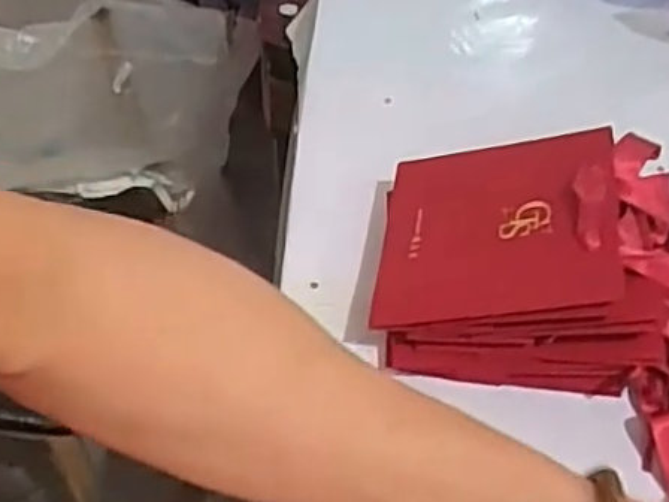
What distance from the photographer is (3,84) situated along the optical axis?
1.063m

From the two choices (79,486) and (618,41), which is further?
(79,486)

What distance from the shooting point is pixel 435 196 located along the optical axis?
55.0 cm

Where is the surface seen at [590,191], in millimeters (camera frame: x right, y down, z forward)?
(144, -33, 490)

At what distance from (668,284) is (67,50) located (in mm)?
775

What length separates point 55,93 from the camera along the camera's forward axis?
1.079 m

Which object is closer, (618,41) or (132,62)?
(618,41)

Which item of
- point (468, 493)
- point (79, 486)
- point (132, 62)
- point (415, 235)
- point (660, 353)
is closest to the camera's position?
point (468, 493)

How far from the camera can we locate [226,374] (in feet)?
0.874

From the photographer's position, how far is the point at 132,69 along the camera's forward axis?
3.526 feet

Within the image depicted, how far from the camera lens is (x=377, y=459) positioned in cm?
27.4

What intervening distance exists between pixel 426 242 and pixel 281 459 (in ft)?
0.881

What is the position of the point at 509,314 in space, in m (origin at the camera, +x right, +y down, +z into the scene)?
(0.095, 0.034, 0.471)

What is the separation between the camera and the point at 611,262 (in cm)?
46.4

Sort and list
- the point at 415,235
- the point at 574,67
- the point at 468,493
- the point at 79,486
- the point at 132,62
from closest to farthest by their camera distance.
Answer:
the point at 468,493, the point at 415,235, the point at 574,67, the point at 132,62, the point at 79,486

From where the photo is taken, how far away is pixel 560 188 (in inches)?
20.17

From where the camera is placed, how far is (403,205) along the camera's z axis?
558 mm

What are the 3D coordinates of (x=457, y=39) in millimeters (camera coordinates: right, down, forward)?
(104, -179, 740)

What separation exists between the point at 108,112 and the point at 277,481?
92.1 cm

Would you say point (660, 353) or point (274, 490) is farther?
point (660, 353)

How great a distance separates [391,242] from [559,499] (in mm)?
285

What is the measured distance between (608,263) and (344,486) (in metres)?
0.242

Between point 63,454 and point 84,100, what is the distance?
1.549 feet
